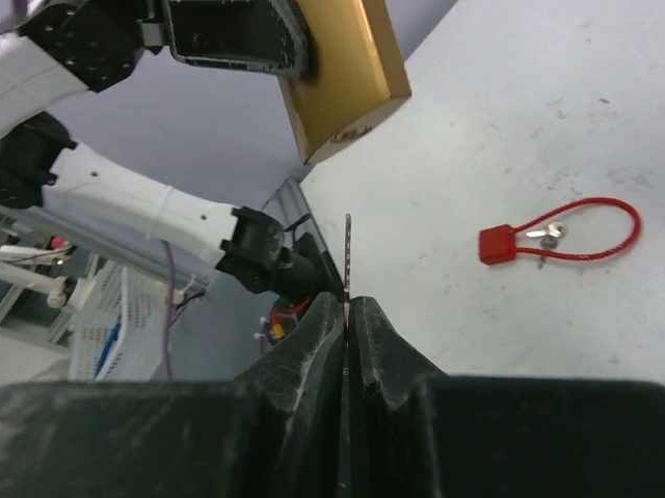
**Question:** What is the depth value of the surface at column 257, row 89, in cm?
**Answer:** 75.7 cm.

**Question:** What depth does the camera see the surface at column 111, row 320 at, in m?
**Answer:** 1.094 m.

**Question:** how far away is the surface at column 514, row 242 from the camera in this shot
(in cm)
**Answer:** 41.9 cm.

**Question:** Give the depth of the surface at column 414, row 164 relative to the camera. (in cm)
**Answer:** 60.6 cm.

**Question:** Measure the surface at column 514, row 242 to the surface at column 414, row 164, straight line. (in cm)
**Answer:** 22.4 cm.

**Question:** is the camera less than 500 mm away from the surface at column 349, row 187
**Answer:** No.

